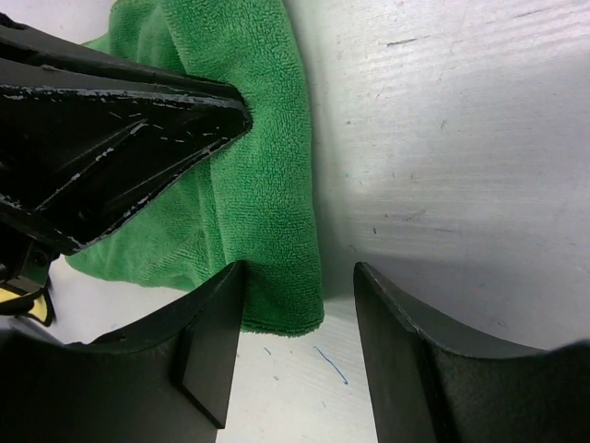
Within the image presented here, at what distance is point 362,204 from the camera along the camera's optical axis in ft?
0.473

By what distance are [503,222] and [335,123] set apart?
2.74 inches

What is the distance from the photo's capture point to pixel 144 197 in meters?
0.139

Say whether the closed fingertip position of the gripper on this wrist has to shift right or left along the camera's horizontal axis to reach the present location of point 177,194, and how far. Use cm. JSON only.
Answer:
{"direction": "left", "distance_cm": 6.2}

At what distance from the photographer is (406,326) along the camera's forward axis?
0.082m

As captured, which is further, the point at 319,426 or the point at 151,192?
the point at 319,426

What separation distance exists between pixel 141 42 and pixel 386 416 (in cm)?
18.6

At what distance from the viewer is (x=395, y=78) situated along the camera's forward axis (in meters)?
0.122

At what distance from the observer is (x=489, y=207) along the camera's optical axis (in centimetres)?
11.7

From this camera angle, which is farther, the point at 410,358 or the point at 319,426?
the point at 319,426

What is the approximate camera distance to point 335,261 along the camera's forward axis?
0.530 feet

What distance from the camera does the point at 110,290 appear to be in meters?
0.330

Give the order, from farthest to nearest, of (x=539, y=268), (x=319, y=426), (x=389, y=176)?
(x=319, y=426), (x=389, y=176), (x=539, y=268)

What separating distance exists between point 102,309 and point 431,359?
0.374m

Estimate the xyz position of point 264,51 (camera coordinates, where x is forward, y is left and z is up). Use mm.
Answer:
(127, 14, 62)

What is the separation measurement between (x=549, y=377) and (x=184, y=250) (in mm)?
174

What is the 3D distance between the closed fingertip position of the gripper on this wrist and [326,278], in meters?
0.023

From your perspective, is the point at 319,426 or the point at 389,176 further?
the point at 319,426

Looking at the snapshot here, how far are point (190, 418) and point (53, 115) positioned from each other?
3.85 inches

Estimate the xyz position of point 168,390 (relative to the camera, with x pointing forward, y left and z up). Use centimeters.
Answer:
(6.6, 2.5, -3.0)

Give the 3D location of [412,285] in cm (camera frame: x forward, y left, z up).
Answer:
(14.2, -4.3, -2.3)

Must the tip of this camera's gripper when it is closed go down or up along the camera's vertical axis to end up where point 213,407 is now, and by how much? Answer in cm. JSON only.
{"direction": "down", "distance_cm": 3.1}

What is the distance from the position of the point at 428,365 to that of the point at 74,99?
0.120 m

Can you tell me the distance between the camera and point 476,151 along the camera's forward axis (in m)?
0.114

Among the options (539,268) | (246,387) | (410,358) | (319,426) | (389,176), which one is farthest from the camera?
(246,387)

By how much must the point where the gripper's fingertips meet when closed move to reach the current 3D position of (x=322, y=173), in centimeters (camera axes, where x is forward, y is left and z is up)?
(0.2, -1.0, 4.0)

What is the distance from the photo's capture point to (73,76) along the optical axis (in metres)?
0.111
